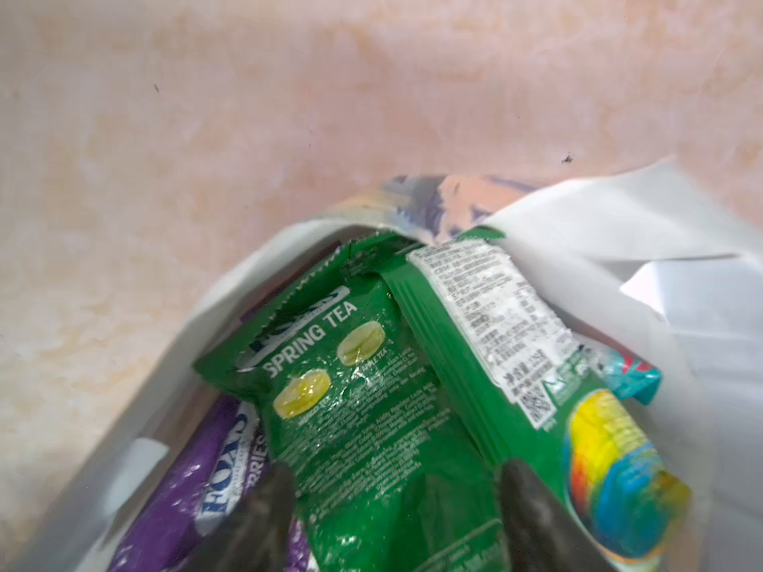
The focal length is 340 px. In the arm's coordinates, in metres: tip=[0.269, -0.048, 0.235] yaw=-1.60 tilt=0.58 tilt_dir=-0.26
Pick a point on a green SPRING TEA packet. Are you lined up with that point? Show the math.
Green SPRING TEA packet: pixel (349, 401)
Where the gripper would land: (382, 461)
Gap right in the image ~ -0.010 m
Gap up in the image ~ 0.017 m
Image right, in the arm's axes = (cos(yaw), sin(yaw)) = (cos(-1.60), sin(-1.60)) = (-0.029, -1.000)
Image up, in the arm's axes = (-sin(yaw), cos(yaw)) = (1.000, -0.029)
Move = gap right * image right + gap up * image up = -0.010 * (-0.029, -1.000) + 0.017 * (1.000, -0.029) = (0.017, 0.010) m
Goal = tip + move = (0.269, -0.048) + (0.017, 0.010) = (0.286, -0.038) m
Distance to move = sqrt(0.017**2 + 0.010**2) = 0.01972 m
Lined up (within 0.02 m)? 0.01972 < 0.02, so yes
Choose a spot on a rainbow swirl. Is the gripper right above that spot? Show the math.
Rainbow swirl: pixel (560, 416)
Where the gripper would land: (382, 461)
Gap right in the image ~ 0.061 m
Gap up in the image ~ 0.012 m
Image right, in the arm's axes = (cos(yaw), sin(yaw)) = (cos(-1.60), sin(-1.60)) = (-0.029, -1.000)
Image up, in the arm's axes = (-sin(yaw), cos(yaw)) = (1.000, -0.029)
Move = gap right * image right + gap up * image up = 0.061 * (-0.029, -1.000) + 0.012 * (1.000, -0.029) = (0.010, -0.061) m
Goal = tip + move = (0.269, -0.048) + (0.010, -0.061) = (0.279, -0.109) m
Distance to move = sqrt(0.010**2 + (-0.061)**2) = 0.062 m
Lined up (within 0.02 m)? 0.062 >= 0.02, so no
